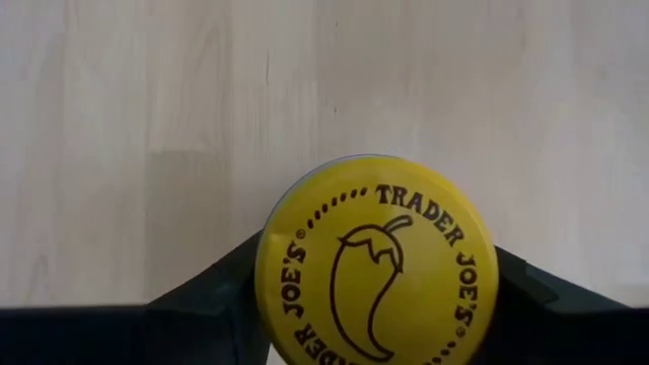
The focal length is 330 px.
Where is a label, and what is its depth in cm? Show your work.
Pixel: (377, 268)
Edge pixels: (257, 260), (496, 260)
Size in pixels = 496 - 257 = 239 px
Real size: about 4.6 cm
Distance = focal length * real size / size in pixels = 330 * 4.6 / 239 = 6.4 cm
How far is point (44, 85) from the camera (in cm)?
17.5
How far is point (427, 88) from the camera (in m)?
0.172
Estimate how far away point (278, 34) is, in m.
0.174
